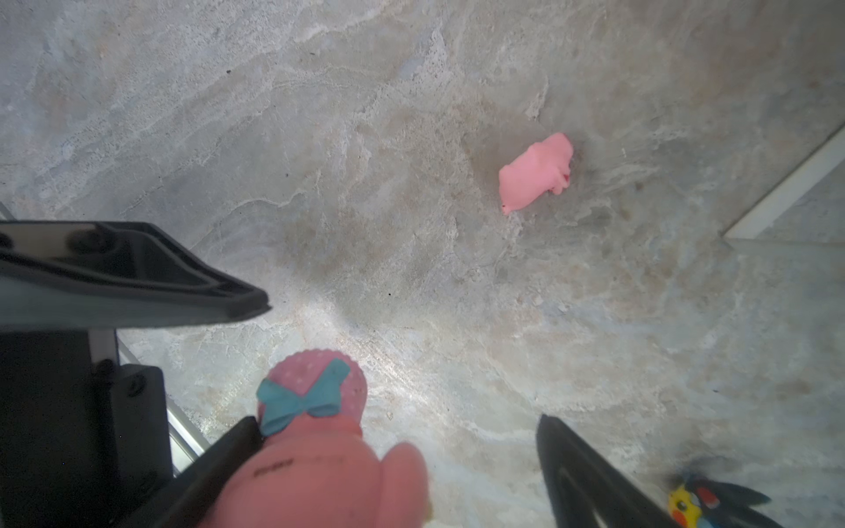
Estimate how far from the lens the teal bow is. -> ~87 millimetres.
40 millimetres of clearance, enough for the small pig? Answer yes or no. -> Yes.
